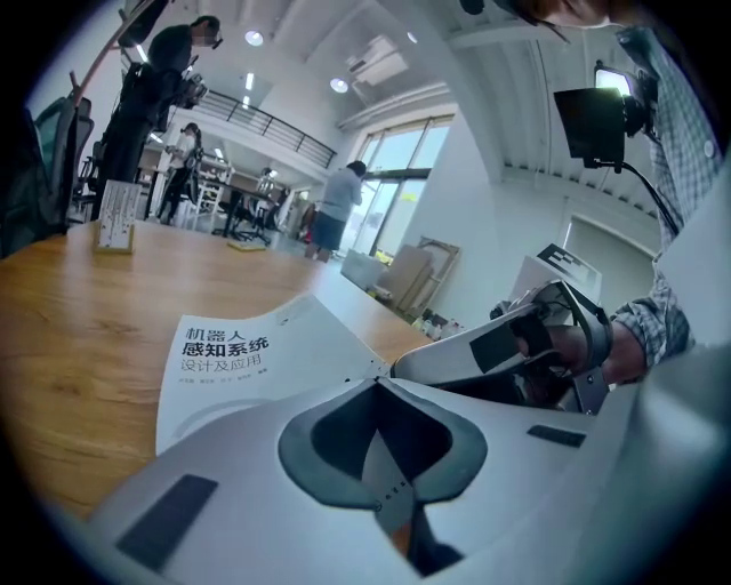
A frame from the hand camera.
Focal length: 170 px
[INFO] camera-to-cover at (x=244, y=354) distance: 0.16 m.
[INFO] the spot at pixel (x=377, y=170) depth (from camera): 4.15 m.
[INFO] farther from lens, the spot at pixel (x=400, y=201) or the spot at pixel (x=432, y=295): The spot at pixel (x=400, y=201).
